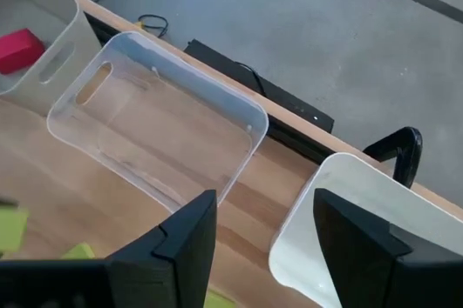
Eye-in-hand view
Suppose the image were accidentally flipped top-to-bottom. On which side of centre would the red block near column 10, row 52 then be, right or left?
Left.

Is the left half of the image free of the red block near column 10, row 52?
No.

